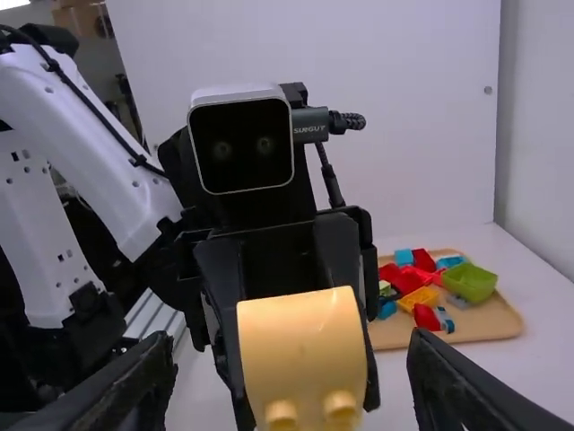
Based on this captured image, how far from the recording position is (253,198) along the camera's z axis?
0.18 meters

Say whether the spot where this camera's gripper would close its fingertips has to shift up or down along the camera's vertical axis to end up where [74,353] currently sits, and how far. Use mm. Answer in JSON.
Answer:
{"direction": "down", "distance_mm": 104}

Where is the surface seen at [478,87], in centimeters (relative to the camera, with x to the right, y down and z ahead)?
(40.2, -27.9, 73.7)

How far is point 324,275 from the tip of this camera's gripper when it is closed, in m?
0.05

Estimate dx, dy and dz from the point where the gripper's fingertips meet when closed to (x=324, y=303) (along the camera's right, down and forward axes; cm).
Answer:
(0.9, -1.2, 0.3)

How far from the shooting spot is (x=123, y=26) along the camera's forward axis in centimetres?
72.8

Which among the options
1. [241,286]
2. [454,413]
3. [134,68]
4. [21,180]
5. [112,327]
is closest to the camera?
[454,413]

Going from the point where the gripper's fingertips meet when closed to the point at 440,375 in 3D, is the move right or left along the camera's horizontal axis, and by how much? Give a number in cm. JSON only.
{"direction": "right", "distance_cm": 3.1}

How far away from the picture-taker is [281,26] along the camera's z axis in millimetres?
712

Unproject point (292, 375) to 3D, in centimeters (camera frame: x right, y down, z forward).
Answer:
(0.1, 4.1, 9.2)

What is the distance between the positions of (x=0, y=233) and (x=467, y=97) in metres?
0.82

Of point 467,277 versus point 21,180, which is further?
point 467,277

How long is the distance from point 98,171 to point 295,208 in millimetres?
175

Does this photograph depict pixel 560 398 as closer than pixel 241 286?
No

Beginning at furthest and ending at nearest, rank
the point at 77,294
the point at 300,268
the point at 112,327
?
1. the point at 112,327
2. the point at 77,294
3. the point at 300,268

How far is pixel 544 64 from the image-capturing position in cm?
62.4

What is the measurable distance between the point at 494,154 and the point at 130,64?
831 millimetres

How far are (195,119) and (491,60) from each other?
78.8 centimetres

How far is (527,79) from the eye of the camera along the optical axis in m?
0.67

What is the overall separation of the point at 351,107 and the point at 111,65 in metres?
1.56

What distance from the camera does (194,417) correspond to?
1.533 feet

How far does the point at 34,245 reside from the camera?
33.0 centimetres

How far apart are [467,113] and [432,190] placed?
0.18 metres

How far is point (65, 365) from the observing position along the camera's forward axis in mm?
367

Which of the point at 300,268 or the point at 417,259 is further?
the point at 417,259

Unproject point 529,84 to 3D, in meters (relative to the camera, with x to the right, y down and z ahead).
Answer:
(0.466, -0.260, 0.672)

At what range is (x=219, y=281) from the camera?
0.444 ft
